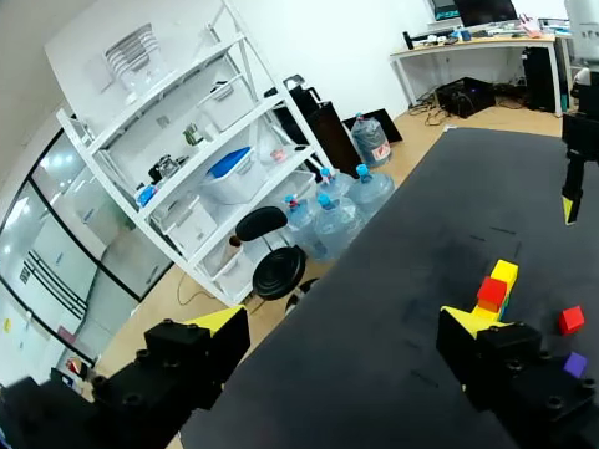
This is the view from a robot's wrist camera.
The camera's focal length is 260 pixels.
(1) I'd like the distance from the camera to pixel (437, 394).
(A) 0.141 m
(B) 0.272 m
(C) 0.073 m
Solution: (B) 0.272 m
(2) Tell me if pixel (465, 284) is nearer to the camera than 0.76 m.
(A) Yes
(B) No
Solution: (A) Yes
